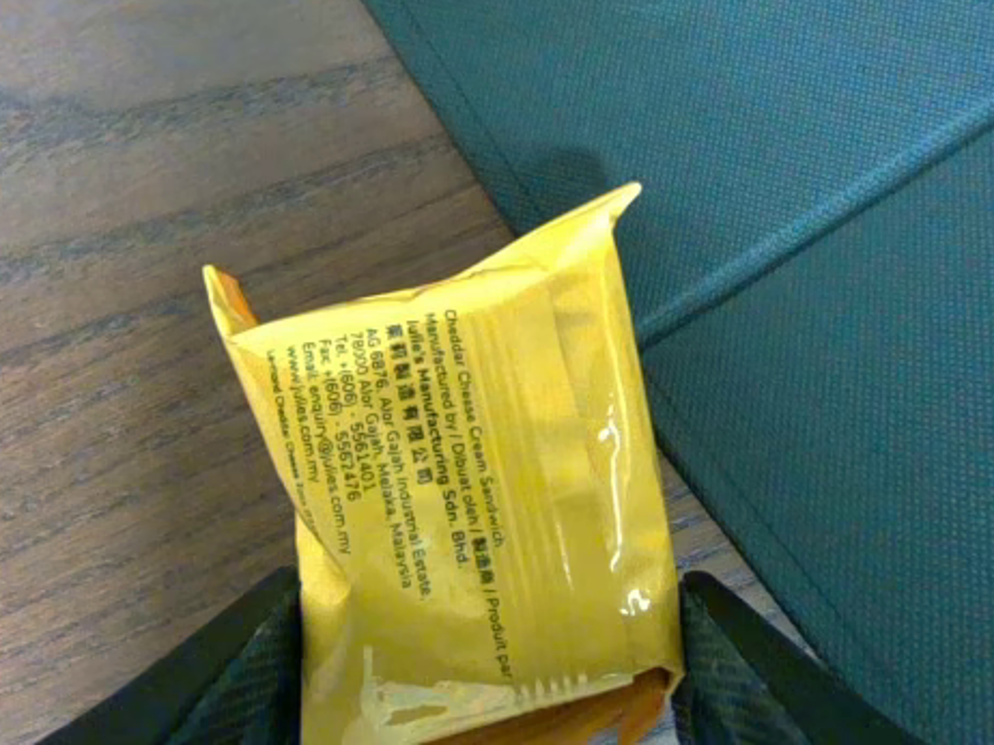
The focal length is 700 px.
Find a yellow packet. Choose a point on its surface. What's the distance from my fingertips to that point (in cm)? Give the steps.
Where the fingertips would meet: pixel (482, 605), depth ~ 9.5 cm
Yellow packet: pixel (448, 399), depth ~ 8.1 cm
Forward = object depth - fingertip depth = 8.1 - 9.5 = -1.4 cm
Right of the fingertips ~ -0.4 cm
Down from the fingertips ~ -2.9 cm
Total distance = sqrt(forward**2 + right**2 + down**2) = sqrt((-1.4)**2 + (-0.4)**2 + (-2.9)**2) = 3.2 cm
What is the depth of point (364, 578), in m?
0.081
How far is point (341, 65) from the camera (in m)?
0.113
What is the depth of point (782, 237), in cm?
10.9
